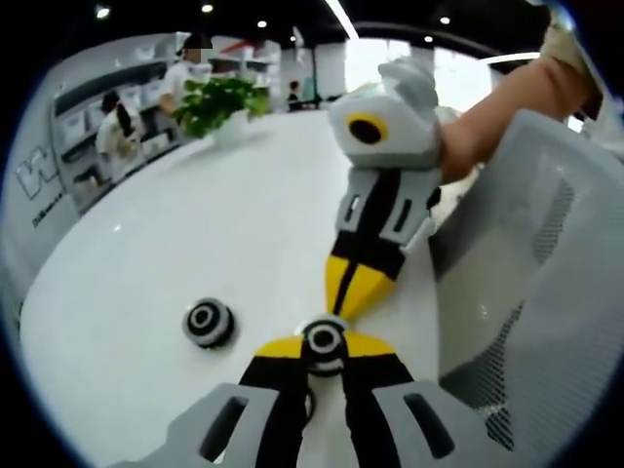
1. Which is the far one, the spot at pixel (145, 263) or the spot at pixel (255, 93)?
the spot at pixel (255, 93)
2. Can you tell me whether the spot at pixel (385, 83) or the spot at pixel (191, 132) is closer to the camera?
the spot at pixel (385, 83)
3. Compute the norm of the vector from the spot at pixel (302, 147) to the spot at pixel (275, 353). A rough figure will do.
54 centimetres
4. Has the spot at pixel (247, 92) got more than 100 centimetres of space between it and the camera?
no
5. how much farther is the spot at pixel (302, 147) compared to the spot at pixel (275, 353)
A rough figure will do.
44 centimetres
6. Tell me the distance between the spot at pixel (385, 83) and the spot at pixel (247, 92). A rough figure will do.
65 centimetres
